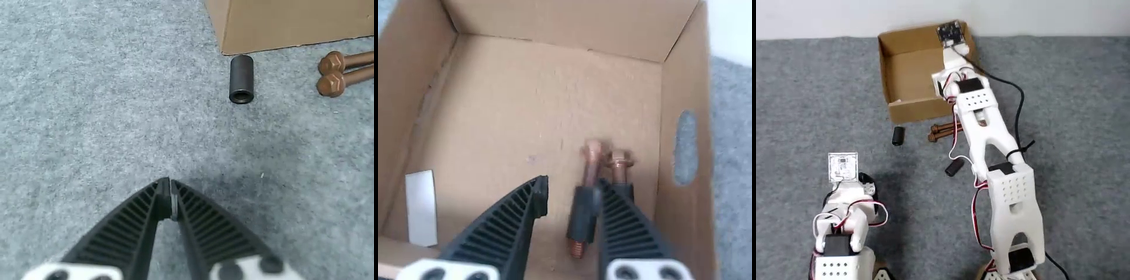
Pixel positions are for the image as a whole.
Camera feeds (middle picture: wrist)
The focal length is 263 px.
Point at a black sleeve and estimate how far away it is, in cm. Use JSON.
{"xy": [584, 205], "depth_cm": 16.9}
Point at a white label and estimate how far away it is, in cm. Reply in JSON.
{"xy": [421, 206], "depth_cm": 18.0}
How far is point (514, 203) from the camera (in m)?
0.108
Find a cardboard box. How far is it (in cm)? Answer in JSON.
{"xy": [523, 99], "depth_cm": 21.0}
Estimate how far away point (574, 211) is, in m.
0.171
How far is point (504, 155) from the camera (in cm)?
19.5
